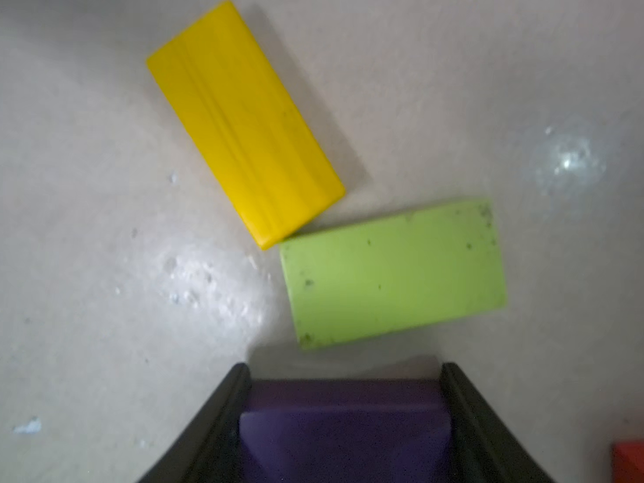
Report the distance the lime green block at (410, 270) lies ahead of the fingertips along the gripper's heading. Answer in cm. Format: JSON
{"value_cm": 0.5}
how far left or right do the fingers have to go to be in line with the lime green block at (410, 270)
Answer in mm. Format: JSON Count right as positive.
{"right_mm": 17}
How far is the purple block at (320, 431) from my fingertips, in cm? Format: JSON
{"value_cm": 1.8}
